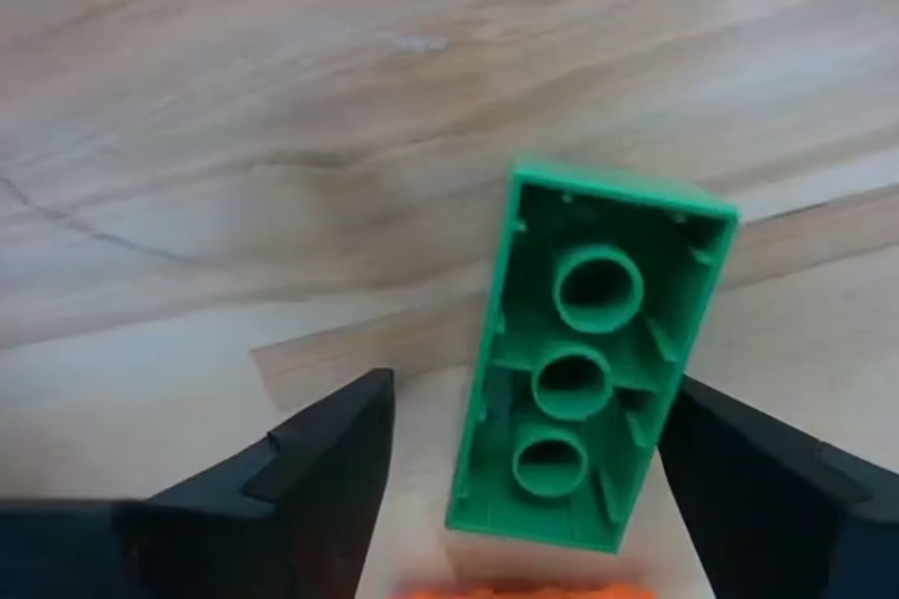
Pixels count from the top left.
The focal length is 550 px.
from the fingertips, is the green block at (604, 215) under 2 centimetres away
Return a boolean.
false

